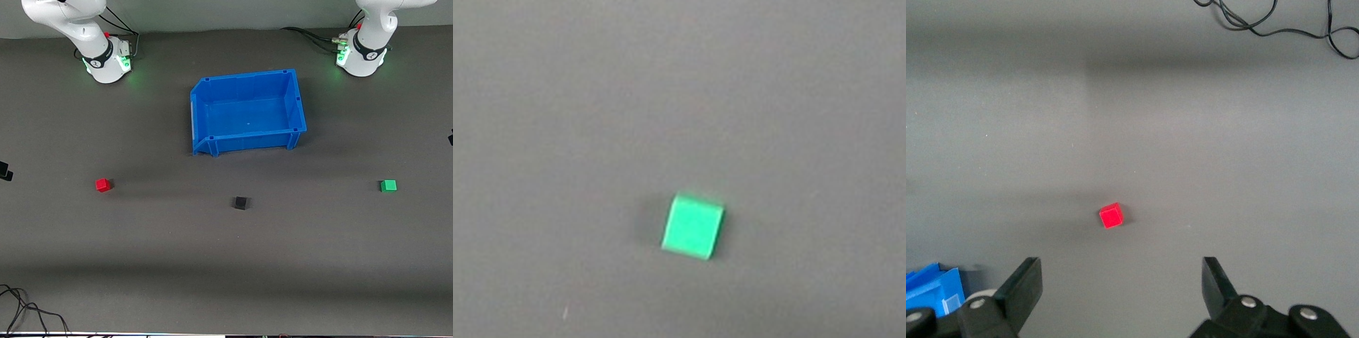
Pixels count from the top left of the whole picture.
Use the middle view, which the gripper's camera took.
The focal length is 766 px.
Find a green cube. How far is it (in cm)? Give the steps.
Position in the image: (692, 227)
Opposite edges: (686, 254), (700, 198)
Apparent span = √((700 − 686)² + (254 − 198)²) = 58 px
True span ≈ 4.1 cm
Depth = focal length × true span ÷ apparent span = 766 × 4.1 ÷ 58 = 54.1 cm
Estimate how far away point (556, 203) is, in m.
0.574
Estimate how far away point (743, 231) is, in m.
0.578
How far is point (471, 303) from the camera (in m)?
0.594
